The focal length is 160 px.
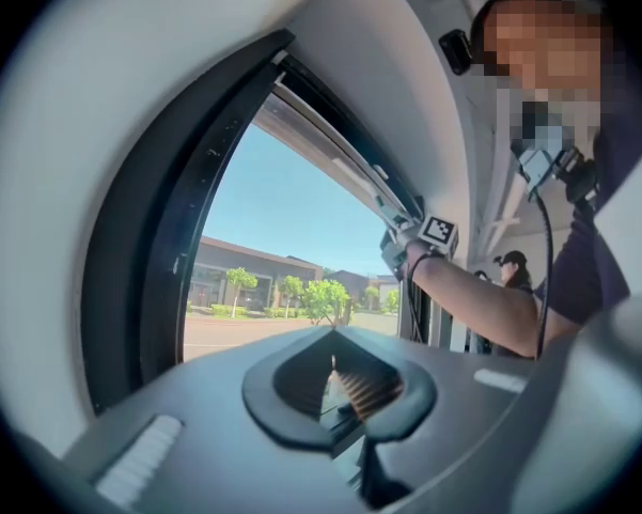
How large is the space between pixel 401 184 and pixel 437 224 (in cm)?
31.0

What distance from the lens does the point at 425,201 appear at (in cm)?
76.6

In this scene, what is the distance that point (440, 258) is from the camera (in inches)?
10.24

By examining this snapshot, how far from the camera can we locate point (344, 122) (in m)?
0.314

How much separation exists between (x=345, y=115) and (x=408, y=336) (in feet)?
2.624

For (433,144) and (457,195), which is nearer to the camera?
(433,144)

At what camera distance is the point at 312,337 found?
0.089 m

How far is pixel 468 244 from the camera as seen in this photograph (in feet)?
3.982

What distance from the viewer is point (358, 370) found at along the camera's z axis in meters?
0.080

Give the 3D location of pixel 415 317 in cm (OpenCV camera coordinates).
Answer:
(39.2, 26.1, 59.8)

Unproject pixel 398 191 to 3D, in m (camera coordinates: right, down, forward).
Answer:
(0.285, -0.240, 0.529)

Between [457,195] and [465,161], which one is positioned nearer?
[465,161]

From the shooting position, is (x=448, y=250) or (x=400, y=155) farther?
(x=400, y=155)

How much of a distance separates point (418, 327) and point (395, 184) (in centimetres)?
57.9

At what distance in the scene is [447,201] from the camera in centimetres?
71.7

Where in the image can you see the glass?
(276, 249)

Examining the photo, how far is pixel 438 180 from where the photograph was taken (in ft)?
1.929

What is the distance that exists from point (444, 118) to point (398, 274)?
513 mm
